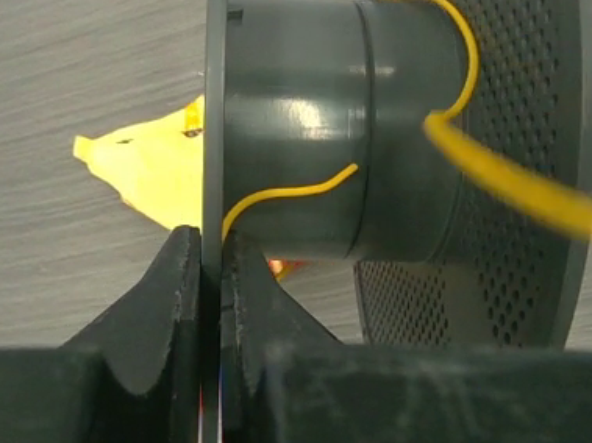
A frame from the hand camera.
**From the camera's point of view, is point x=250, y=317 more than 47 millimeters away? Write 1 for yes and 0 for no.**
1

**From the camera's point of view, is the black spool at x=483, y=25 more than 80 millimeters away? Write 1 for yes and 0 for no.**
1

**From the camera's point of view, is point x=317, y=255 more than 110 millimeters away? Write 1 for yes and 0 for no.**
1

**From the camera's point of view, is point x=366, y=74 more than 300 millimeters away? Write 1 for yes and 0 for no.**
0

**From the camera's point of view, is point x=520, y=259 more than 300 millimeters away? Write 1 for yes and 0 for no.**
0

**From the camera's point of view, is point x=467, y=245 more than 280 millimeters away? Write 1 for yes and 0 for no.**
0

